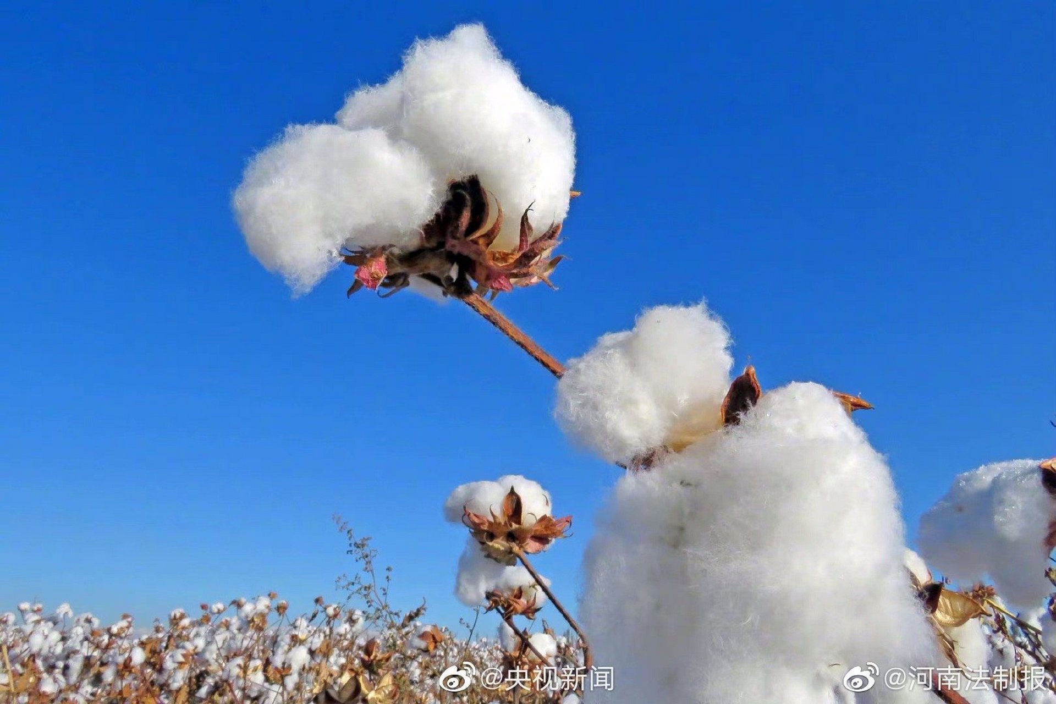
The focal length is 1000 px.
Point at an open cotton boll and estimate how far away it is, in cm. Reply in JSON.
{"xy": [477, 126], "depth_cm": 25.9}
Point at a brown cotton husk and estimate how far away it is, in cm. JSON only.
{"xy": [461, 250], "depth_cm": 27.5}
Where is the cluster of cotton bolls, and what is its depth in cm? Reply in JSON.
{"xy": [408, 160], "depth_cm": 26.2}
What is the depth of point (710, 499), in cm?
22.2
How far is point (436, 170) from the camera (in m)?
0.267
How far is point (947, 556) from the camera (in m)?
0.305
